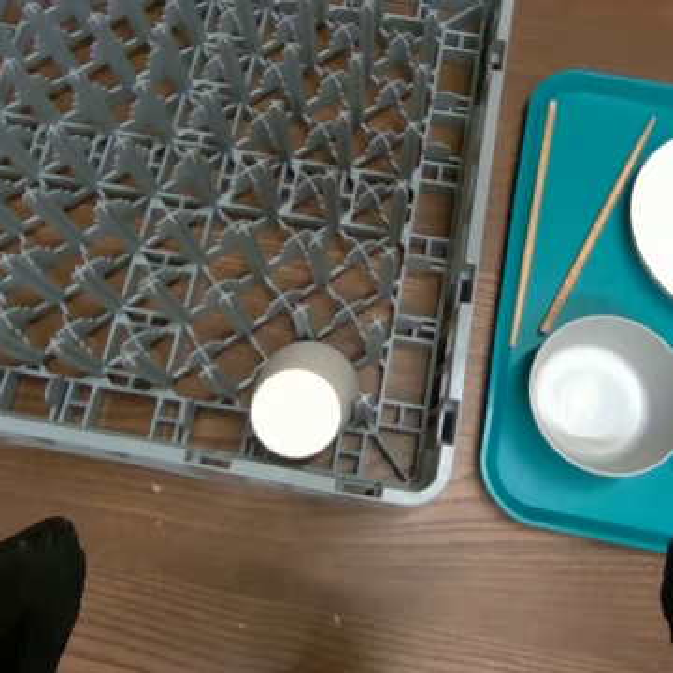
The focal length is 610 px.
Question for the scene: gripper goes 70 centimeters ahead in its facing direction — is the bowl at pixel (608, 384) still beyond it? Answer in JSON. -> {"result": false}
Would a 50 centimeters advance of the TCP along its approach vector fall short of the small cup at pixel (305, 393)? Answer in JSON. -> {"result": false}
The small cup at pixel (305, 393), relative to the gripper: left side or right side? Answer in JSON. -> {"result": "left"}
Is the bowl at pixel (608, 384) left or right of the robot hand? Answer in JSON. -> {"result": "right"}
